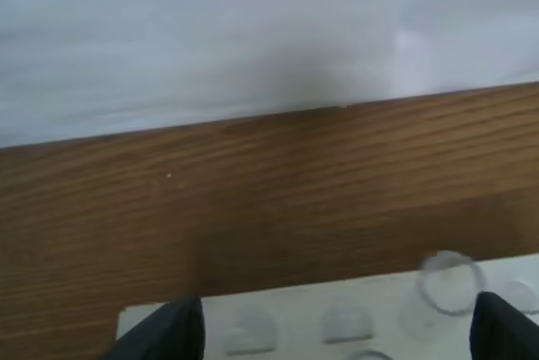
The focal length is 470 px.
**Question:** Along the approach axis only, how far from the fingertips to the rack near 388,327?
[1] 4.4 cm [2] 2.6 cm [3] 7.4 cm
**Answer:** 1

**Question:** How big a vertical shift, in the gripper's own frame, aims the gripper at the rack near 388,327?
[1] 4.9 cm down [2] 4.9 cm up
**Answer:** 1

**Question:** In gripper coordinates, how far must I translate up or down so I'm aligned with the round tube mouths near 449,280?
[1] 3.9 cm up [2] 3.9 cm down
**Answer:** 2

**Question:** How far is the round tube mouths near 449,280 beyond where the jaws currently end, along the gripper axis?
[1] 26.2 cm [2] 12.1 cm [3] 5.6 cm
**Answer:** 3

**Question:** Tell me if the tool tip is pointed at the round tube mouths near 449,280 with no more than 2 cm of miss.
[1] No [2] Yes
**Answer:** 1

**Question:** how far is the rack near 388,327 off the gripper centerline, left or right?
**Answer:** 1.6 cm right.

